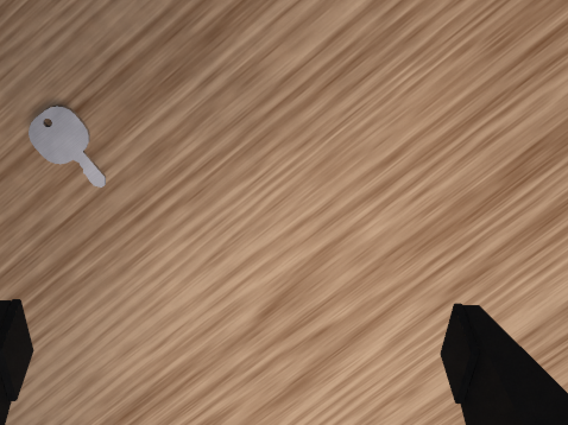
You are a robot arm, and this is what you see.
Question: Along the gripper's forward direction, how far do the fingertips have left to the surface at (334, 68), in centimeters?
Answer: Around 18.0 cm forward.

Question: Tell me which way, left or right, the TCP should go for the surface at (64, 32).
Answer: Left, I think.

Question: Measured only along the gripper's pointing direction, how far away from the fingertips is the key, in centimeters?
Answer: That'd be 16.3 cm.

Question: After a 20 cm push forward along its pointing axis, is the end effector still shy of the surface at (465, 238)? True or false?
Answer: False

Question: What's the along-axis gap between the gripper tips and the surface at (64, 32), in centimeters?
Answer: Something like 18.0 cm.

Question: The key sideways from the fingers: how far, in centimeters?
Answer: That's 8.2 cm left.

